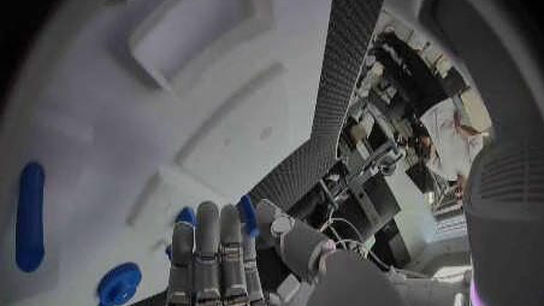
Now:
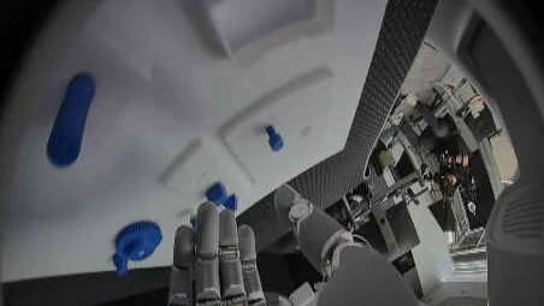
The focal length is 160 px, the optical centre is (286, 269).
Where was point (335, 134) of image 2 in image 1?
[298, 126]
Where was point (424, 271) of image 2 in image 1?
[408, 235]
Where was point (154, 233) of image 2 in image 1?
[133, 273]
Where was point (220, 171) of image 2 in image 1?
[186, 196]
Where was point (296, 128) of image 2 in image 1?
[256, 132]
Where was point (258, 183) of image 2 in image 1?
[227, 196]
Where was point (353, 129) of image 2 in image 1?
[316, 117]
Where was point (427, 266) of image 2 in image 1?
[411, 230]
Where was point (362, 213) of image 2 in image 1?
[341, 192]
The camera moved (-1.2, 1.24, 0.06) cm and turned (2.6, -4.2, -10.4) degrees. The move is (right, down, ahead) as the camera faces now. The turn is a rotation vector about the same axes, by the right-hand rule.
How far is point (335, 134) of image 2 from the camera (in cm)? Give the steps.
In image 1: (298, 126)
Lens distortion: too large to triangulate
Depth ≈ 19.9 cm
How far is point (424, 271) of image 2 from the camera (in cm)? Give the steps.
In image 1: (408, 235)
Lens distortion: too large to triangulate
Depth ≈ 285.1 cm
